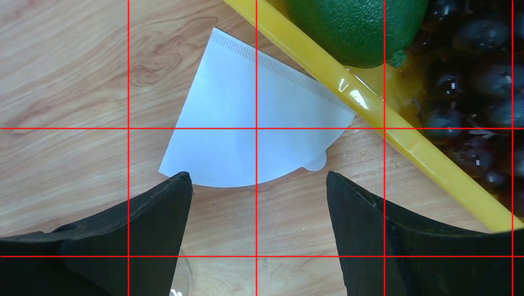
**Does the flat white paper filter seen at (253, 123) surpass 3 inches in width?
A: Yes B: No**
A

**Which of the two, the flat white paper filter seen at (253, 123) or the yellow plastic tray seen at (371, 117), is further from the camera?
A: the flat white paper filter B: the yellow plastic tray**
A

